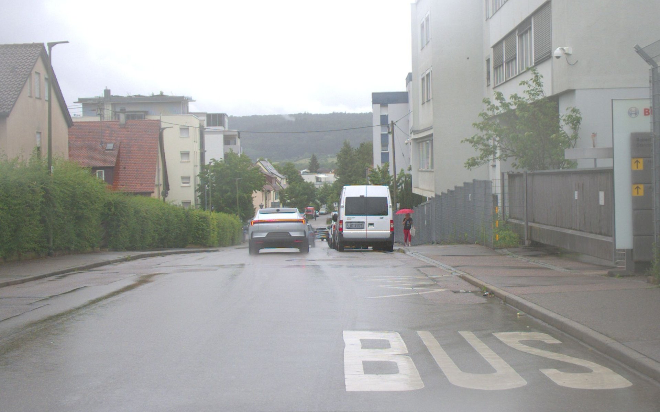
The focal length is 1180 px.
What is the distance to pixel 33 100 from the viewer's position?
156ft

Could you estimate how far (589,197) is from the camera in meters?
29.0

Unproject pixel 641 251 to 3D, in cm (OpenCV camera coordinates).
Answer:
(558, 88, 2094)

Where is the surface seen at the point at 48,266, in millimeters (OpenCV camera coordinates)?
(-6965, 1602, 29341)

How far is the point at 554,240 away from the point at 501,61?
27350 millimetres

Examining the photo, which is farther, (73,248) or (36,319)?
(73,248)

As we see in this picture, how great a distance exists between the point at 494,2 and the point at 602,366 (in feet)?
172

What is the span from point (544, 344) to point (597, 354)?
87 centimetres

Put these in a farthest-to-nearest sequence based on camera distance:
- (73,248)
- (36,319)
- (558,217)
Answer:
(73,248), (558,217), (36,319)

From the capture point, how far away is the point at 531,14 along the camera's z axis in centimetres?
4725

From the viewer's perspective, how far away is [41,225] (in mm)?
31902

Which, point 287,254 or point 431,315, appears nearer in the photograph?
point 431,315

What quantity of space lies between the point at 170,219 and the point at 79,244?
1866cm

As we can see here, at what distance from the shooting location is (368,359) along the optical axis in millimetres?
10957

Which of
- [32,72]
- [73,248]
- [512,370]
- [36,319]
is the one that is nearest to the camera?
[512,370]

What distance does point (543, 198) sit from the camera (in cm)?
3510

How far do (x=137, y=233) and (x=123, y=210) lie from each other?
4.35ft

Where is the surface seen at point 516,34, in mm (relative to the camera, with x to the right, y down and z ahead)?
(8283, -7310, 51668)

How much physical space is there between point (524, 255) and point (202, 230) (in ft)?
121

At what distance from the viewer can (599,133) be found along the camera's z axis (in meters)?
37.8

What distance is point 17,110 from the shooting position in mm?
44978

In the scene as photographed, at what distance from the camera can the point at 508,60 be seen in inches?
2206
